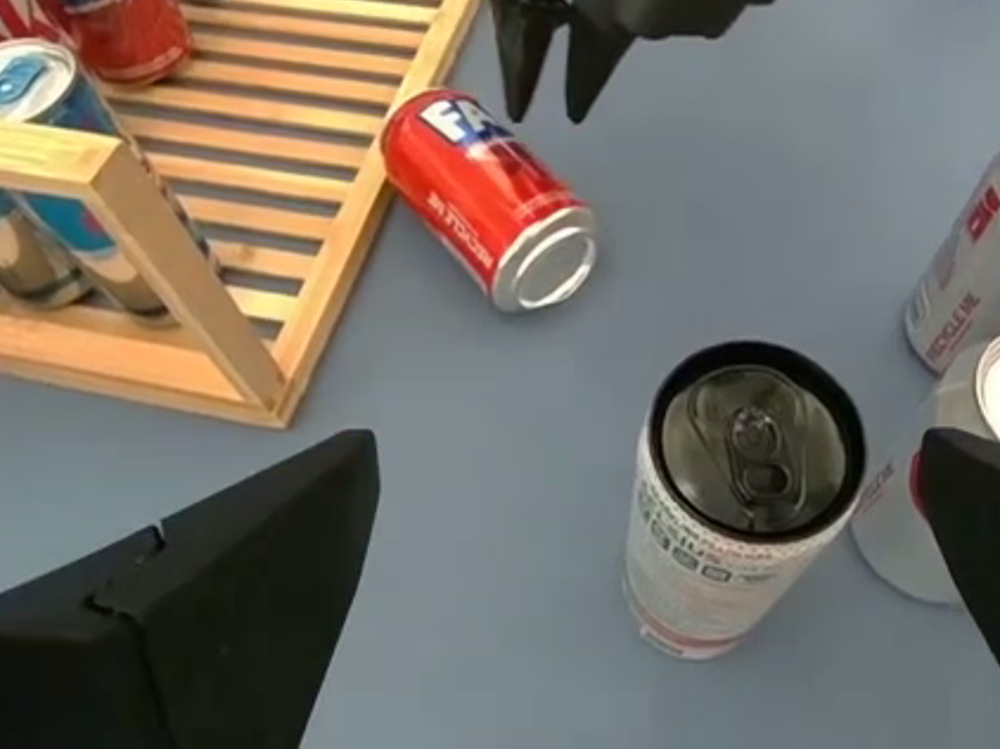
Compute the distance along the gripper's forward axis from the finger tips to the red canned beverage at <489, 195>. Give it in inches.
about 9.9 in
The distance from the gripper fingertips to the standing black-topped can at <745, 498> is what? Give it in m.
about 0.090 m
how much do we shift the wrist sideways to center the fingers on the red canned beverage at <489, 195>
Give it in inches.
left by 2.0 in
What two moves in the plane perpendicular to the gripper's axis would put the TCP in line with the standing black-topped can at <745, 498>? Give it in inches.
right by 1.2 in, down by 2.0 in
